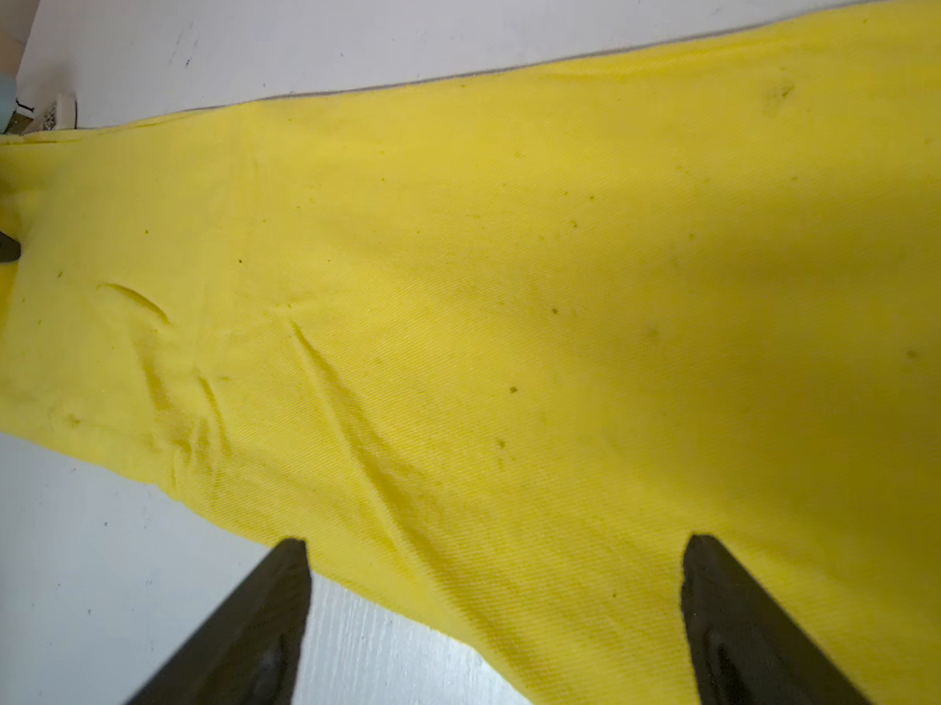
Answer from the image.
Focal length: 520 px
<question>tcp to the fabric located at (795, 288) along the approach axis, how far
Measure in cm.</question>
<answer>8.5</answer>
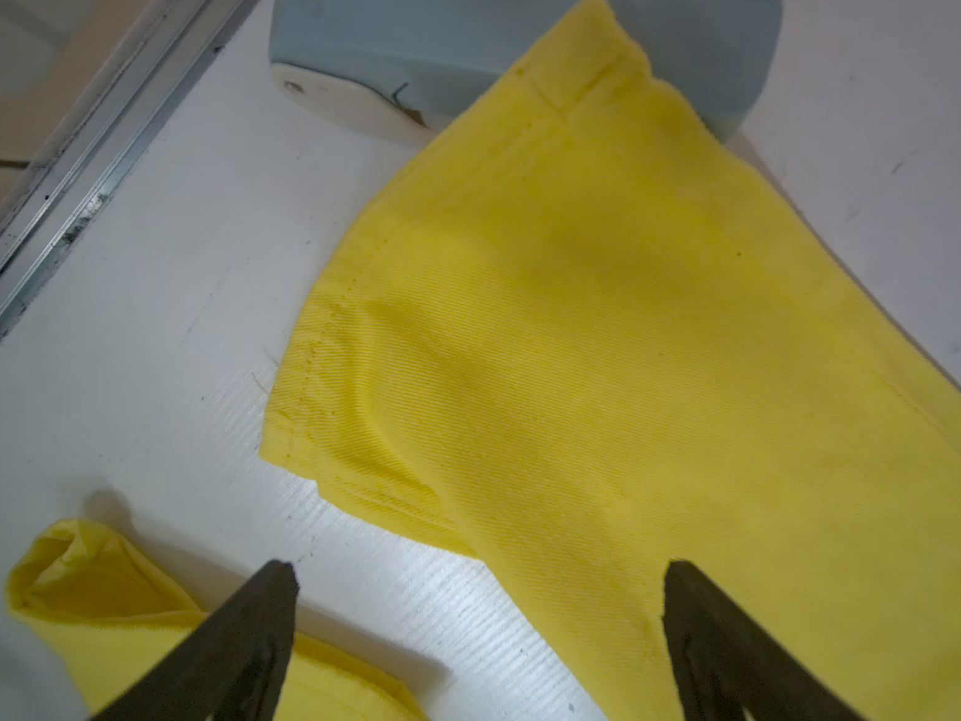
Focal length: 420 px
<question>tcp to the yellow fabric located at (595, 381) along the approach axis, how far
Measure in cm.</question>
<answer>7.6</answer>
